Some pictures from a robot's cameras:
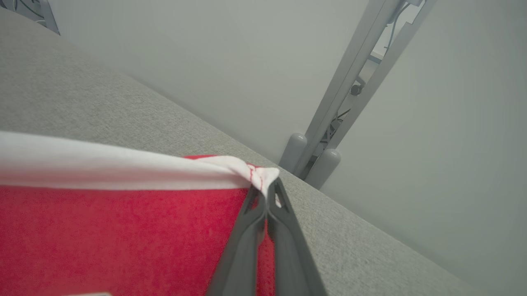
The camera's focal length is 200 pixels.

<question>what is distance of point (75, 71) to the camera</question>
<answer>7.3 inches</answer>
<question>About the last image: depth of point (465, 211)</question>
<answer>12.8 inches</answer>
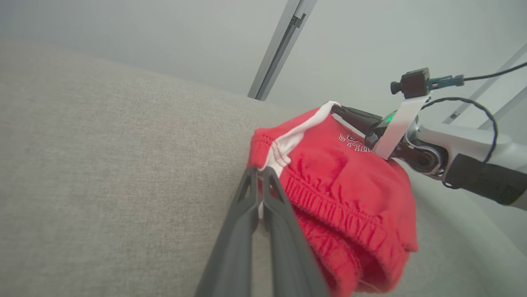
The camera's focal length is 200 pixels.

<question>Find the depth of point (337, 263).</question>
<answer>4.0 inches</answer>
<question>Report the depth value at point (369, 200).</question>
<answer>5.2 inches</answer>
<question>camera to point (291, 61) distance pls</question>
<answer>23.6 inches</answer>
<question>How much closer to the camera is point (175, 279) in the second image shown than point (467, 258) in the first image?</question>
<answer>10.4 inches</answer>
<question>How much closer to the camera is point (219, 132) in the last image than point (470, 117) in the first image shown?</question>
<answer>2.2 inches</answer>
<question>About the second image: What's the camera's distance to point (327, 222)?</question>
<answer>4.2 inches</answer>
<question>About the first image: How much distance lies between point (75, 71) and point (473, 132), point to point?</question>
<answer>18.9 inches</answer>
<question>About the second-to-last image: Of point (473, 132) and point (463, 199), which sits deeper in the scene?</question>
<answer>point (463, 199)</answer>
